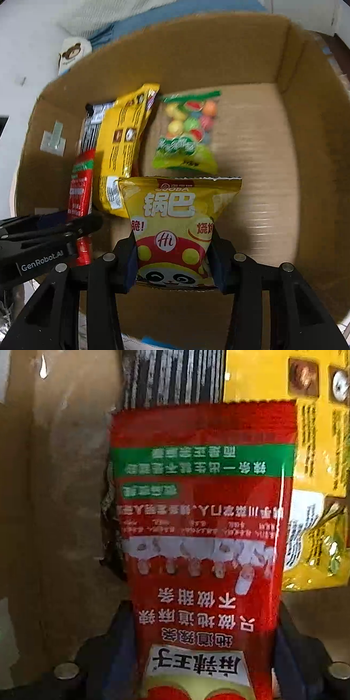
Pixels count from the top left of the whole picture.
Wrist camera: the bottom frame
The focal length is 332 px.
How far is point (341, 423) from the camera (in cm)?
12.1
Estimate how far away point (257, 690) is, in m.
0.104
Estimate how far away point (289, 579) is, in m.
0.130
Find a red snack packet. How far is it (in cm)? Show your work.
Pixel: (202, 534)
Edges: (122, 565), (282, 574)
Span in pixels = √((282 − 122)² + (574 − 565)²) = 160 px
Real span ≈ 4.9 cm
Depth = focal length × real span / span in pixels = 332 × 4.9 / 160 = 10.2 cm
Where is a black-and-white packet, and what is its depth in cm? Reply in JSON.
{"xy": [169, 357], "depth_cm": 12.0}
